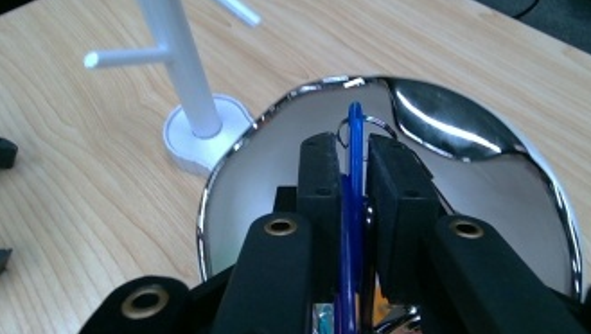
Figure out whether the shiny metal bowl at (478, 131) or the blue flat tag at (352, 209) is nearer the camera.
The blue flat tag

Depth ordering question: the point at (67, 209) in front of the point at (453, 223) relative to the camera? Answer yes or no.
No

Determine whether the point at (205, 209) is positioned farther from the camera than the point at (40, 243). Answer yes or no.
No

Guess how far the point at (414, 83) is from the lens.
0.131 meters

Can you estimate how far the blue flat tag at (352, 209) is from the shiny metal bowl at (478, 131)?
0.054 meters

